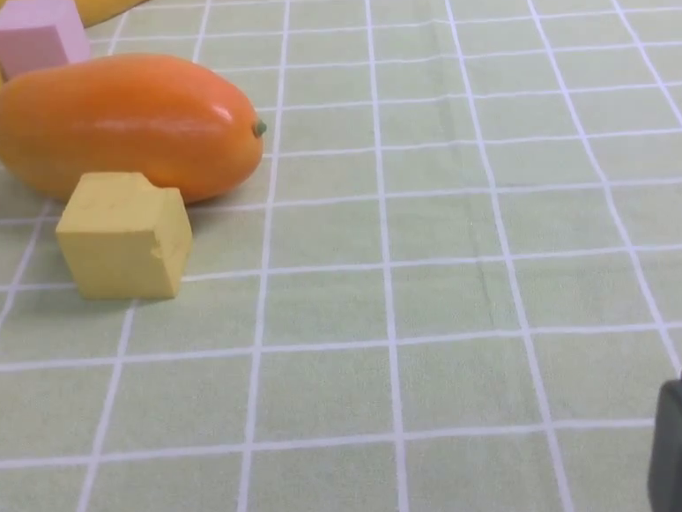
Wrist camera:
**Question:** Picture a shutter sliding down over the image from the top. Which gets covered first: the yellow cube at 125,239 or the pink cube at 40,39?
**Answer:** The pink cube

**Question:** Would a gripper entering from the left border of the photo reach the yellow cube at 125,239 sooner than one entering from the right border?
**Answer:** Yes

